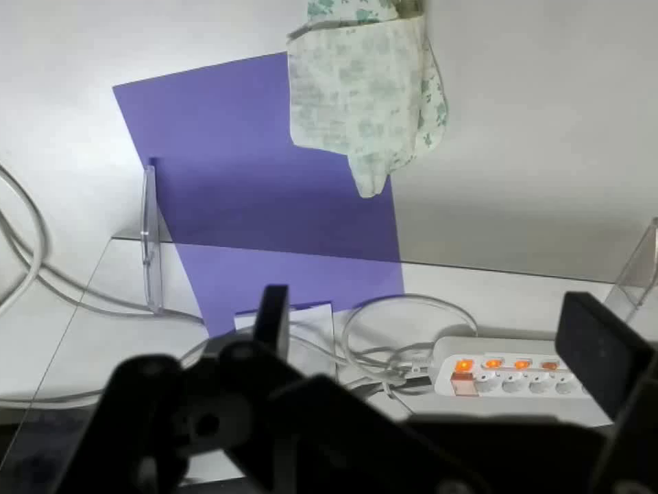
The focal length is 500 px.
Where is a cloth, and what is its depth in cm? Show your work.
Position in the image: (367, 97)
Opposite edges: (291, 100), (443, 95)
Apparent size = √((443 - 291)² + (100 - 95)²) = 152 px
Actual size ≈ 15.8 cm
Depth = focal length × actual size / apparent size = 500 × 15.8 / 152 = 52.0 cm
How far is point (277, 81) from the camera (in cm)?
49.9
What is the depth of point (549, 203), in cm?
60.9
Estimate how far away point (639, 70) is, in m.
0.534
